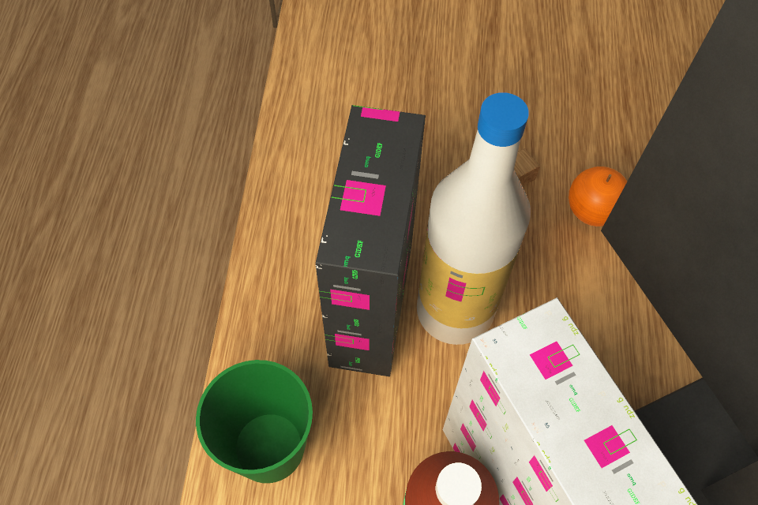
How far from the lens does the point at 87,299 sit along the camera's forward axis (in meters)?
1.564

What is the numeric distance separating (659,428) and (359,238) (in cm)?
34.3

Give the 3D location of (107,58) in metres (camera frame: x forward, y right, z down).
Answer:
(1.873, -0.668, -0.478)

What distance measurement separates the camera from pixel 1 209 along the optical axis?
1.663 metres

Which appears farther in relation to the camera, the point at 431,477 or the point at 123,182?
the point at 123,182

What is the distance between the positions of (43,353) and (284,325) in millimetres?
975

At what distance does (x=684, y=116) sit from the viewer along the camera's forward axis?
0.531 meters

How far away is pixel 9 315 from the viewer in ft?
5.069

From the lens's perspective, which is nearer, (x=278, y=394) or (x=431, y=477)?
(x=431, y=477)

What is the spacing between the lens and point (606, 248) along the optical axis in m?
0.776

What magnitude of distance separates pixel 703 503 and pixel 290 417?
362 mm

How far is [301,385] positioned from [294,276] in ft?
0.584

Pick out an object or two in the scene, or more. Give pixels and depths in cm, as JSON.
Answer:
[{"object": "cup", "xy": [255, 420], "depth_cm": 68.2}]

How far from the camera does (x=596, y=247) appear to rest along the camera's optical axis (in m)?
0.776

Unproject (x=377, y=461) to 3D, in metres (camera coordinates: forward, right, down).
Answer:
(0.670, -0.002, 0.185)

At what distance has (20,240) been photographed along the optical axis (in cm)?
162.8

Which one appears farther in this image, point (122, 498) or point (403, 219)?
point (122, 498)

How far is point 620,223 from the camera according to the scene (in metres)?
0.663
